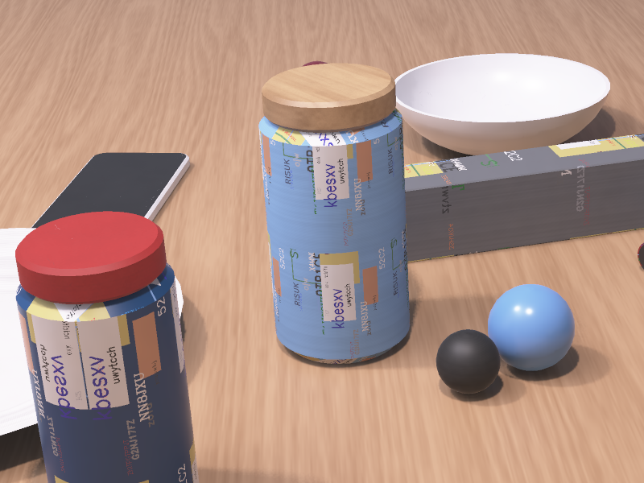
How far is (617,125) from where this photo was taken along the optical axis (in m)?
0.970

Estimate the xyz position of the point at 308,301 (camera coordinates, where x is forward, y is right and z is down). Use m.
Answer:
(0.659, -0.007, 0.030)

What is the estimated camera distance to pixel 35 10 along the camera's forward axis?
1.384 metres

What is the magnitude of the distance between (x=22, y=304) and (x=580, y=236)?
0.391 meters

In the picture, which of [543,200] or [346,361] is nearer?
[346,361]

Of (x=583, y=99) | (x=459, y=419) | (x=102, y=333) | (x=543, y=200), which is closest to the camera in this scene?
(x=102, y=333)

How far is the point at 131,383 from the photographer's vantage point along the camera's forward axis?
0.517m

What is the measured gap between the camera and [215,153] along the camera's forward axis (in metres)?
0.966

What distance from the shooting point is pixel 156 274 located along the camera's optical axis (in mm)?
516

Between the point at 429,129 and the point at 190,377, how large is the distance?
11.98 inches

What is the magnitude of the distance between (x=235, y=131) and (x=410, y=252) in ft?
0.899

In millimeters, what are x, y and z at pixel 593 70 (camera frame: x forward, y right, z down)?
(957, 197, -124)

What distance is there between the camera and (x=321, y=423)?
627 mm

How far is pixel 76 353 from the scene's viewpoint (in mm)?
508

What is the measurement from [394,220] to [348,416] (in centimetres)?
9.9

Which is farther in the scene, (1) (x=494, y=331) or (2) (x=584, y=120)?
(2) (x=584, y=120)

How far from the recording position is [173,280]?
52.9 cm
